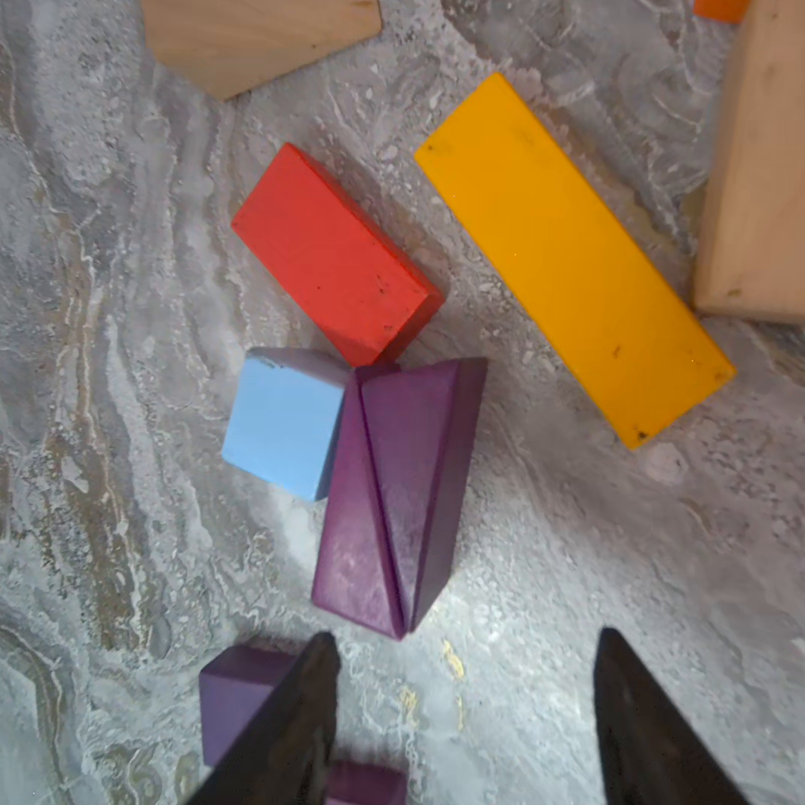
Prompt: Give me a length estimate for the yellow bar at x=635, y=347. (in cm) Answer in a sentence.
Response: End to end, the yellow bar at x=635, y=347 spans about 8.9 cm.

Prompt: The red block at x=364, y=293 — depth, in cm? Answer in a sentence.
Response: The depth of the red block at x=364, y=293 is 13.8 cm.

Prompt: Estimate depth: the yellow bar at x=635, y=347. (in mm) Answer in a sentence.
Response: The distance between the lens and the yellow bar at x=635, y=347 is 119 mm.

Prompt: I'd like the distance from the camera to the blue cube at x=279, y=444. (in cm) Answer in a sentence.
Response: In camera coordinates, the blue cube at x=279, y=444 has a depth of 13.2 cm.

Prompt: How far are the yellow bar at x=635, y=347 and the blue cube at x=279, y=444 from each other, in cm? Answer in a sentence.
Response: Going straight from the yellow bar at x=635, y=347 to the blue cube at x=279, y=444 covers 9.2 cm.

